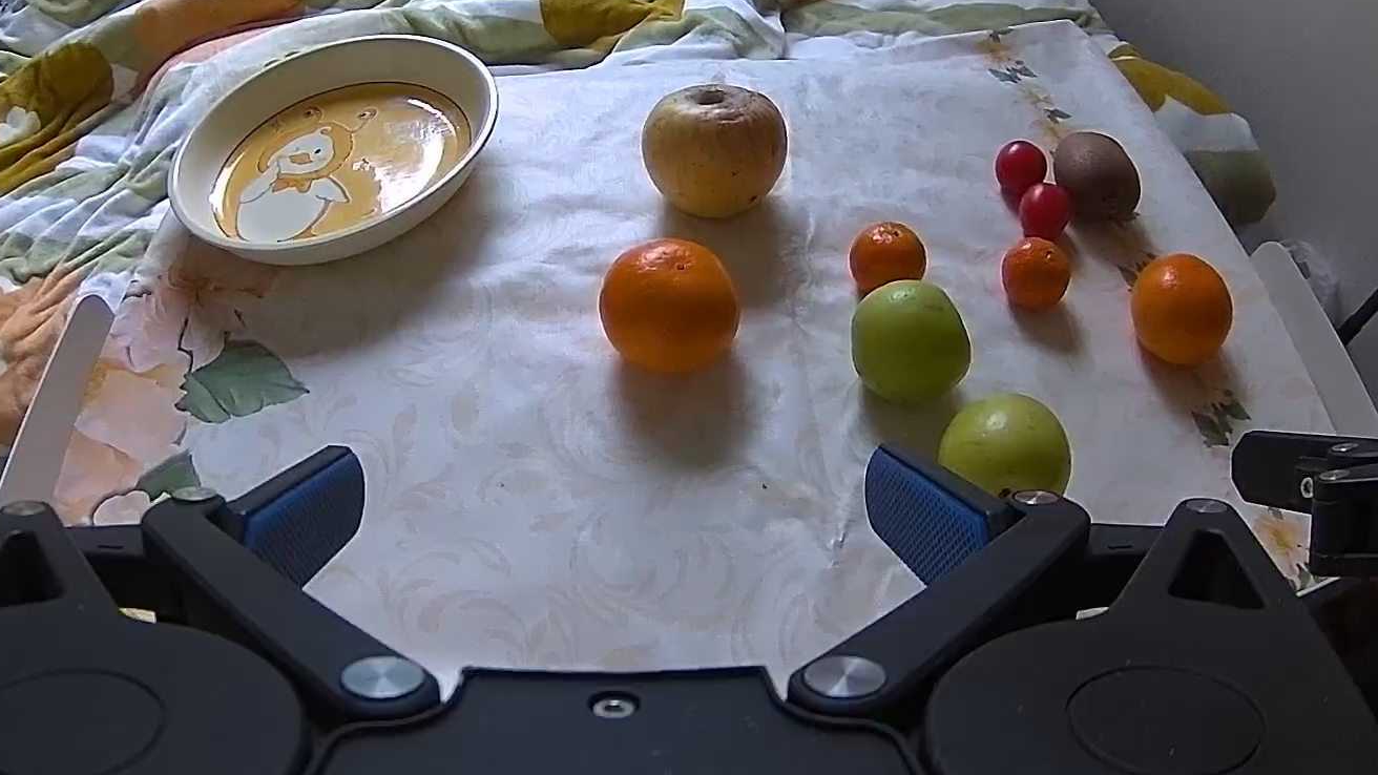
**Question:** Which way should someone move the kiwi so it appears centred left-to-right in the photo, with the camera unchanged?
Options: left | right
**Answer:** left

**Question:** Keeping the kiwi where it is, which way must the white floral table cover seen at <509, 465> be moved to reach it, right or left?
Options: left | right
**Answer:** right

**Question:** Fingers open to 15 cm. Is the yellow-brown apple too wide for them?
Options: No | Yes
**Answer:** No

